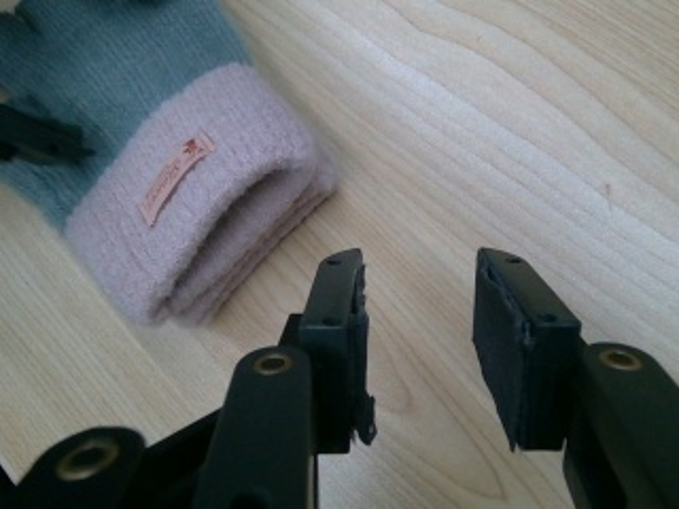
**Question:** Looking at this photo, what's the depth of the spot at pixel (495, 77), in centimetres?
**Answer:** It's 17.1 centimetres away.

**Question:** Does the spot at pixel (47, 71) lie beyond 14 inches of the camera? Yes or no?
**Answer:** No.

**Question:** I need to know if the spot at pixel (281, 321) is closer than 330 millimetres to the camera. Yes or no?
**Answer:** Yes.

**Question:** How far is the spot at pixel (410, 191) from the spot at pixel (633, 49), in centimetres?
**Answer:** roughly 10.0 centimetres

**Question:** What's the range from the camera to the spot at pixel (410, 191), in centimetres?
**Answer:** It's about 16.8 centimetres away.

